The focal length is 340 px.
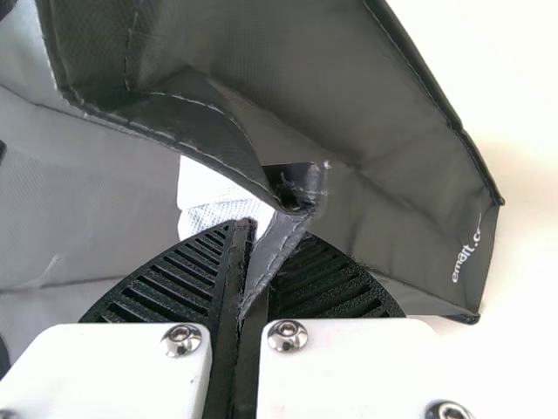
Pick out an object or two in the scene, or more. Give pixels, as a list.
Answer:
- bag (349, 148)

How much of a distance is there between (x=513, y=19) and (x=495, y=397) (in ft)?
1.139

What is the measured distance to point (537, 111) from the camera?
0.391 m

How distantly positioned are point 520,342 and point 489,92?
0.278 m

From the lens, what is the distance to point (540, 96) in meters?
0.371

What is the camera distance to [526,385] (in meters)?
0.299

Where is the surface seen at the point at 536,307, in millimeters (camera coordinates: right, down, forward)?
(242, 93, 319)

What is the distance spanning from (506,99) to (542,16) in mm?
112

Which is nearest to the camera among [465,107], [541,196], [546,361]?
[546,361]

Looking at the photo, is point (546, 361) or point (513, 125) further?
point (513, 125)

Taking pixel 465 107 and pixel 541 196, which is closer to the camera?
pixel 541 196

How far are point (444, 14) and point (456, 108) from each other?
0.458ft

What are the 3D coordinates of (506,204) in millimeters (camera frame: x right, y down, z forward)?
(249, -5, 371)

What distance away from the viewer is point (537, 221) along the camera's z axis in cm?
35.0

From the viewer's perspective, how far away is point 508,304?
331 mm

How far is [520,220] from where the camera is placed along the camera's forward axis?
35.8 centimetres

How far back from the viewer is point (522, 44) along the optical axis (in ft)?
1.087

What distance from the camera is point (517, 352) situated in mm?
311
